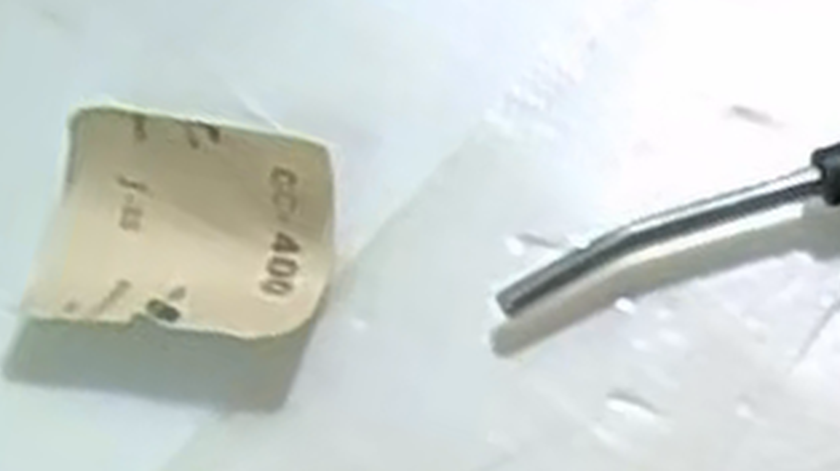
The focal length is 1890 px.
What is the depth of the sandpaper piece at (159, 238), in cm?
47.8
